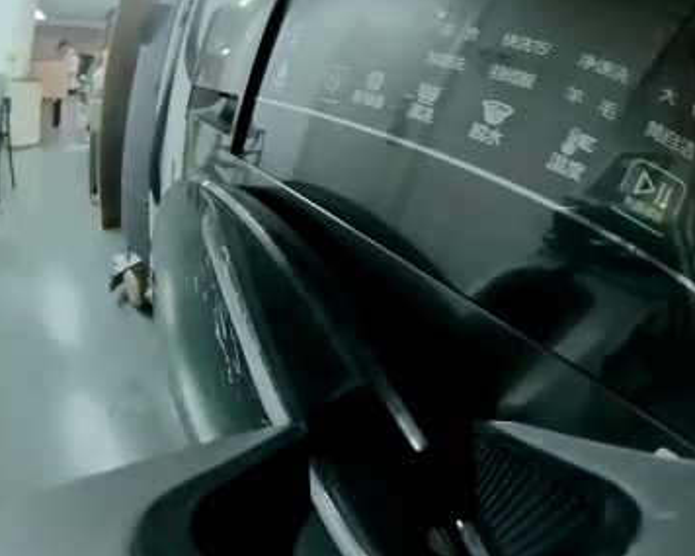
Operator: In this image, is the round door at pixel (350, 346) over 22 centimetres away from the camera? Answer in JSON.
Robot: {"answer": false}
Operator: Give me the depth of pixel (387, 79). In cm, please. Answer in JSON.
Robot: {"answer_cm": 10.5}
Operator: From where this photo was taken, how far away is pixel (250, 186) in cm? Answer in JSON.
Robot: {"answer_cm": 18.6}
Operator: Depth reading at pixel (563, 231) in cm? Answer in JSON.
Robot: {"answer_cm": 7.2}
